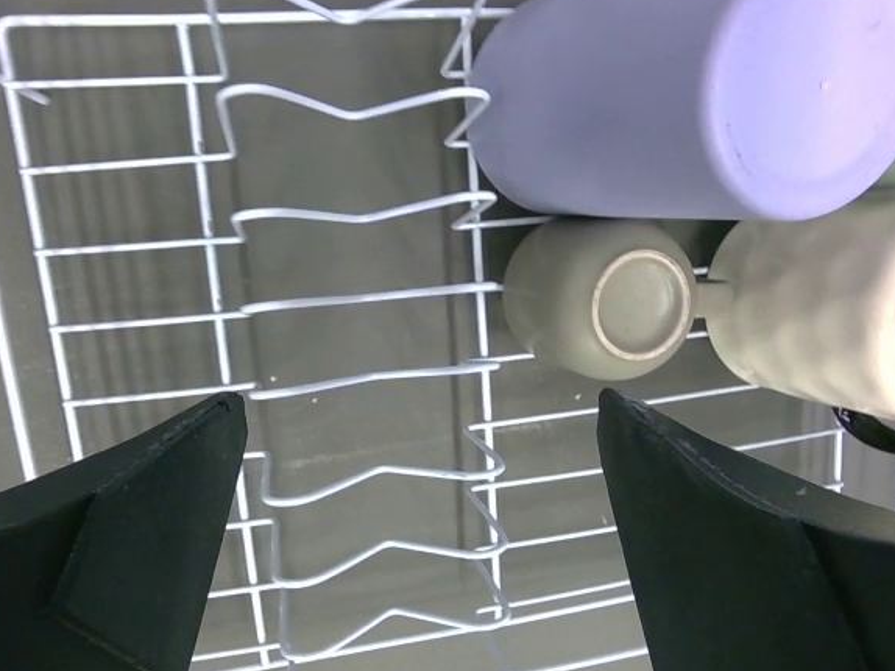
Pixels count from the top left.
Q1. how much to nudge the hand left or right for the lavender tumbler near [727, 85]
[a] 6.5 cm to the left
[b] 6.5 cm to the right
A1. b

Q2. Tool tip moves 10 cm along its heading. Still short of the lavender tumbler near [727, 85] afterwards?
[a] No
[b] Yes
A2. a

